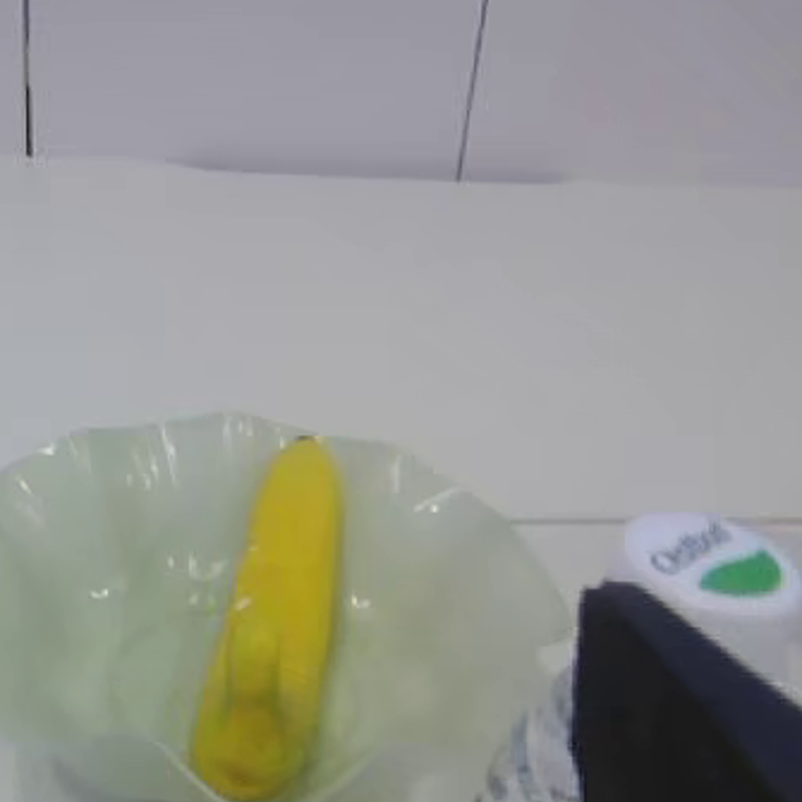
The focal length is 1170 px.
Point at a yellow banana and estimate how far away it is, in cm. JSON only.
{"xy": [259, 702], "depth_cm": 31.8}
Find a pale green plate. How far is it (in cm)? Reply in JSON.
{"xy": [84, 570], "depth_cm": 46.0}
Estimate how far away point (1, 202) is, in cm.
92.3
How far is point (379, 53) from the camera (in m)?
1.032
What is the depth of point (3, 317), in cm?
72.0
